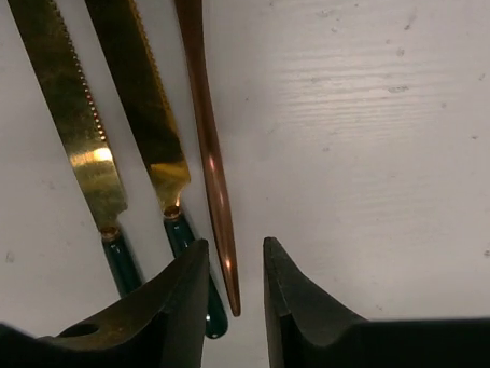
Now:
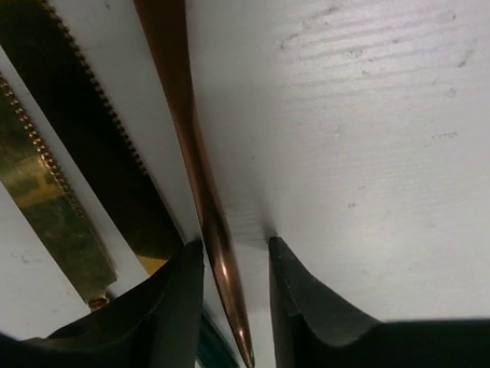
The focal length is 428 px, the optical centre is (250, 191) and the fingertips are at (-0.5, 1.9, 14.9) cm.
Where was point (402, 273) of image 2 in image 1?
[370, 225]
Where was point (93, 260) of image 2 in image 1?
[110, 188]
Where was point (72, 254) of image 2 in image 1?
[94, 179]
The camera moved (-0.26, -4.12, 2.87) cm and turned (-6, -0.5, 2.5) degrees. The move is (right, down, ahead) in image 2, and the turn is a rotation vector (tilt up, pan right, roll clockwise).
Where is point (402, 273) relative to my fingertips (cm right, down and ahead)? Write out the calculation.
In image 1: (370, 225)
Lens distortion: small
Corrected for the turn = (370, 225) rotated by (6, 0.5, -2.5) degrees = (374, 175)
Parallax in y = 175 - 273 = -98 px
Pixels from centre = 175 - 191 = -16 px
Depth = (focal length * move down - pixels from centre * move ahead) / parallax = (428 * (-4.12) - (-16) * 2.87) / (-98) = (-1763.36 - (-45.92)) / (-98) = -1717.44 / (-98) = 17.5 cm
Right of the camera = (x - centre x) * depth / focal length = (402 - 250) * 17.5 / 428 = 6.2 cm
Down from the camera = (y - centre y) * depth / focal length = (273 - 191) * 17.5 / 428 = 3.4 cm
From the fingertips = (right, down, depth) - fingertips = (6.2, 3.4, 17.5) - (-0.5, 1.9, 14.9) = (6.7, 1.5, 2.6) cm
Between the fingers? no
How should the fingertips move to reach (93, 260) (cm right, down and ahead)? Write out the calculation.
In image 1: (110, 188)
Lens distortion: small
Corrected for the turn = (110, 188) rotated by (6, 0.5, -2.5) degrees = (112, 149)
Parallax in y = 149 - 260 = -111 px
Pixels from centre = 149 - 191 = -42 px
Depth = (focal length * move down - pixels from centre * move ahead) / parallax = (428 * (-4.12) - (-42) * 2.87) / (-111) = (-1763.36 - (-120.54)) / (-111) = -1642.82 / (-111) = 14.8 cm
Right of the camera = (x - centre x) * depth / focal length = (93 - 250) * 14.8 / 428 = -5.4 cm
Down from the camera = (y - centre y) * depth / focal length = (260 - 191) * 14.8 / 428 = 2.4 cm
From the fingertips = (right, down, depth) - fingertips = (-5.4, 2.4, 14.8) - (-0.5, 1.9, 14.9) = (-4.9, 0.5, -0.1) cm
Between the fingers? maybe
